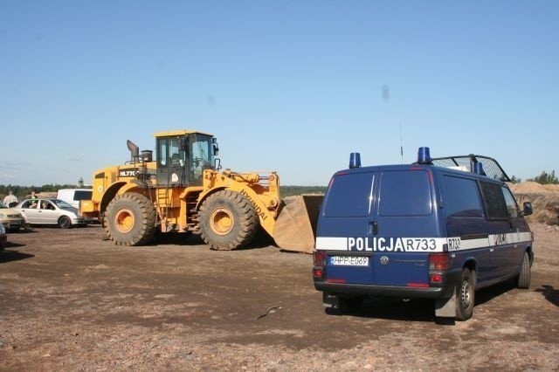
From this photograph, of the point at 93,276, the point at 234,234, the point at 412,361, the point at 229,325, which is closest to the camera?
the point at 412,361

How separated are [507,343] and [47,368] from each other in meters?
4.88

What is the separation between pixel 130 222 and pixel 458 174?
12.5 m

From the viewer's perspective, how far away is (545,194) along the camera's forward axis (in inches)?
958

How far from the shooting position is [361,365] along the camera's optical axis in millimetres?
5453

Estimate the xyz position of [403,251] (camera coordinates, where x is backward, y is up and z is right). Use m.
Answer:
(-6.82, -0.80, 1.53)

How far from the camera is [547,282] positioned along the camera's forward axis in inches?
420

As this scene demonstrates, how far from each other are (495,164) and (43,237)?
1628 cm

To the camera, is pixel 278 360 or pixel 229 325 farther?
pixel 229 325

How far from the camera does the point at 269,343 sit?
6.30 meters

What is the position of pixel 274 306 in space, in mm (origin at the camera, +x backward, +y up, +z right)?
(-8391, -1830, -73)

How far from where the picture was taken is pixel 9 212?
22.7 m

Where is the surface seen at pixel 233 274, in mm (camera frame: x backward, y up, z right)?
(-11695, -1869, -967)

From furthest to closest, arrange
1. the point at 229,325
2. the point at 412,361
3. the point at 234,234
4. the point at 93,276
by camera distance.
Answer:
the point at 234,234 > the point at 93,276 > the point at 229,325 > the point at 412,361

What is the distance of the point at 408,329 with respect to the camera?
6.93 m

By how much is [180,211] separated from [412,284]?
38.3ft

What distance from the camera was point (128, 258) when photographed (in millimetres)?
14430

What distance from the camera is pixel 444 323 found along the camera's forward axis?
718 cm

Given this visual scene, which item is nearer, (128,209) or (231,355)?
(231,355)

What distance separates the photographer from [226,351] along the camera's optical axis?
235 inches

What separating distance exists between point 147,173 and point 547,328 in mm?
13795

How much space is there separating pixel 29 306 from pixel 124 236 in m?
9.23
